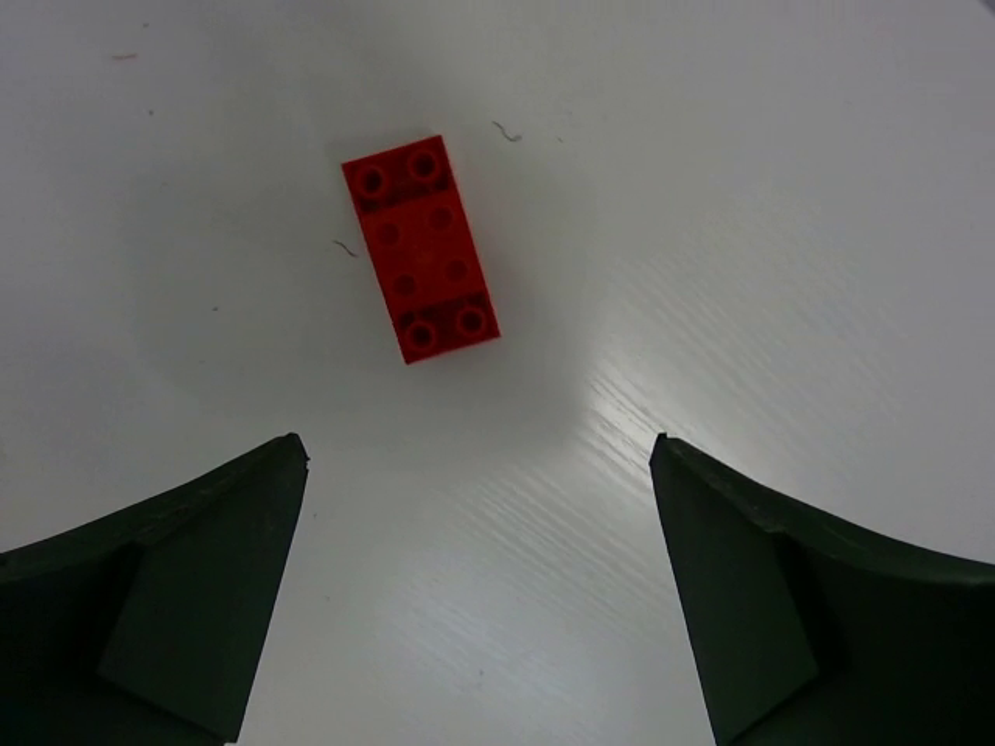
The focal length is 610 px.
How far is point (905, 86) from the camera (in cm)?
20.2
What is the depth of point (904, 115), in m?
0.204
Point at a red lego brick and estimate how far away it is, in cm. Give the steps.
Pixel: (401, 187)
Endpoints: (391, 151), (452, 350)
Size in pixels = √((452 − 391)² + (350 − 151)²) = 208 px
Physical size ≈ 6.3 cm
Depth = focal length × physical size / size in pixels = 610 × 6.3 / 208 = 18.5 cm
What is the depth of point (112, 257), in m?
0.199
